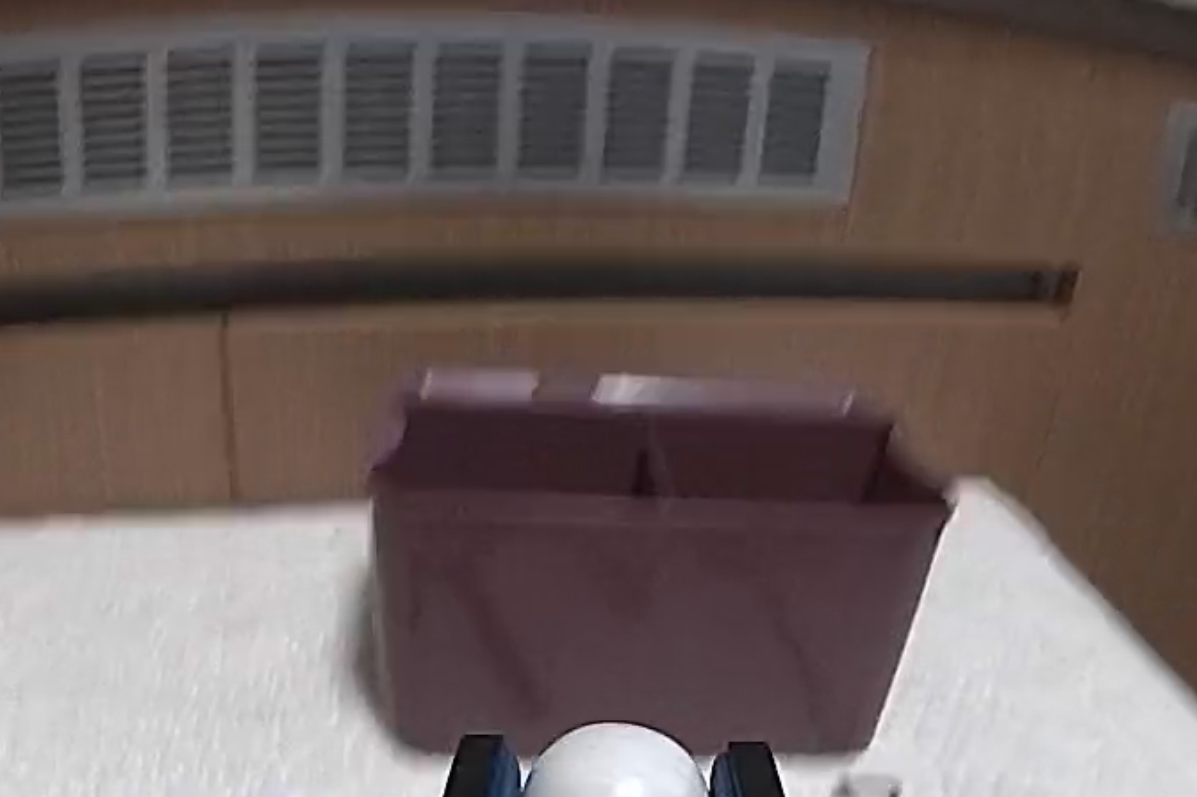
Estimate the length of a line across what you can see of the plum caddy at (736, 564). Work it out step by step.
Real size: about 17.9 cm
Edges: (373, 564), (932, 564)
Size in the image = 932 - 373 = 559 px
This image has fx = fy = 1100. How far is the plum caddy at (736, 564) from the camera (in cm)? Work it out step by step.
Depth = focal length * real size / size in the image = 1100 * 17.9 / 559 = 35.2 cm
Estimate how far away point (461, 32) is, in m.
0.43
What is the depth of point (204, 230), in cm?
43.9
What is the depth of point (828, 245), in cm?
51.4
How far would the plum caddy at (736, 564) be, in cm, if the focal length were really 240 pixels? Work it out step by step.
Depth = focal length * real size / size in the image = 240 * 17.9 / 559 = 7.7 cm
